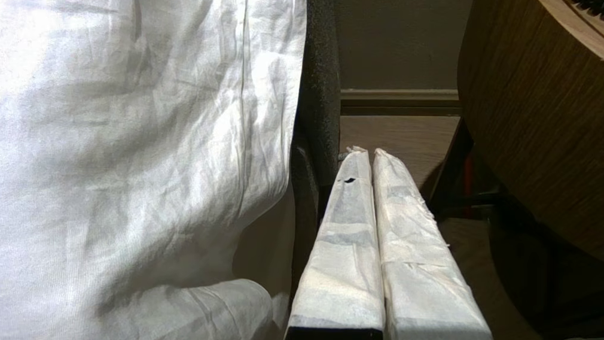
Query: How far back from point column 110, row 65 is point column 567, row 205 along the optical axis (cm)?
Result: 11.2cm
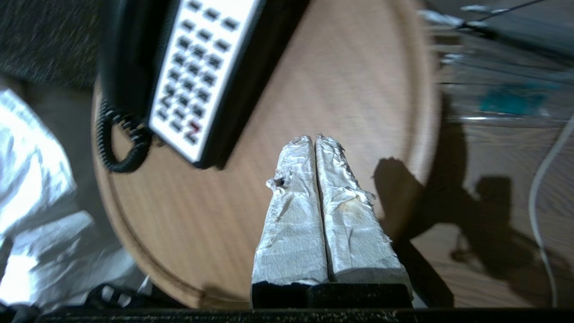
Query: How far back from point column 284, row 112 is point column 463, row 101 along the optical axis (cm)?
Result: 39.8cm
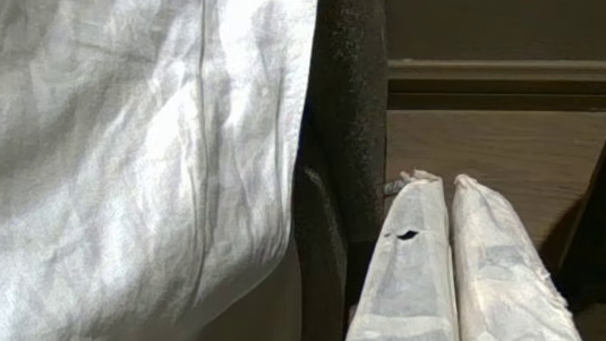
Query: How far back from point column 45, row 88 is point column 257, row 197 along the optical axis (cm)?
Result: 4.5cm
